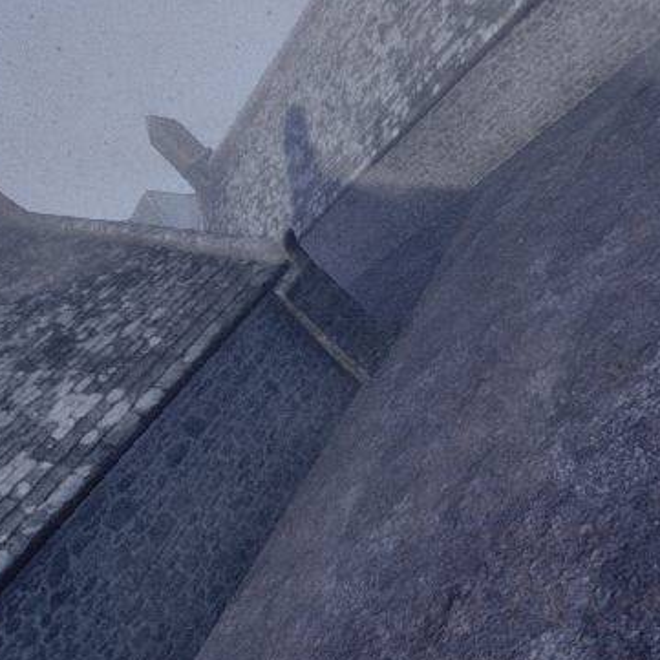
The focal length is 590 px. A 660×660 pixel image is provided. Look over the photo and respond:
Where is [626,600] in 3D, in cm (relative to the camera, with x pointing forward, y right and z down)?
(374, 194, 177)

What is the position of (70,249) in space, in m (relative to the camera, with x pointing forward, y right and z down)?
(13.92, -6.02, -1.88)

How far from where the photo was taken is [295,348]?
11606 mm

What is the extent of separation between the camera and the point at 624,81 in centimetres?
1361

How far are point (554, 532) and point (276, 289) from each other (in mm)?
7918

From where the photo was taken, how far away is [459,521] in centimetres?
584

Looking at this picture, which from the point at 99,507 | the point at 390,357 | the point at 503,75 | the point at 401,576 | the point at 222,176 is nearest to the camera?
the point at 401,576

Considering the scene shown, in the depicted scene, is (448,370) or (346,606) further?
(448,370)

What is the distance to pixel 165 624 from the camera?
8.54 m

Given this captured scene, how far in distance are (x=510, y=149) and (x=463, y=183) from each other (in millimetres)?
1981

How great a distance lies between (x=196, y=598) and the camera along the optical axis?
889 centimetres

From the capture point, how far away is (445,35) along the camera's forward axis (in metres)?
17.2

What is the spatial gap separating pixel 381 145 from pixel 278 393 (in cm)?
1156

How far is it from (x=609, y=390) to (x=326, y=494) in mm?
5043

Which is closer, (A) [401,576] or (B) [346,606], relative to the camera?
(A) [401,576]

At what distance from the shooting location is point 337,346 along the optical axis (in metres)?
11.8

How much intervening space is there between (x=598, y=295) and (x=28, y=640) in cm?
842

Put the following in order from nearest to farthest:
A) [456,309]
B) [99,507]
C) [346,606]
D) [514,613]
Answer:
[514,613] → [346,606] → [99,507] → [456,309]

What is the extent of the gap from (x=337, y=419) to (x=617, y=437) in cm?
701

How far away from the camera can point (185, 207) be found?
4063cm

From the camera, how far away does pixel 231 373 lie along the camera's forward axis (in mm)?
10648

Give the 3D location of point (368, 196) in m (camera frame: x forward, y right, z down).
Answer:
(21.14, 1.43, -4.83)

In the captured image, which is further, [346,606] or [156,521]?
[156,521]
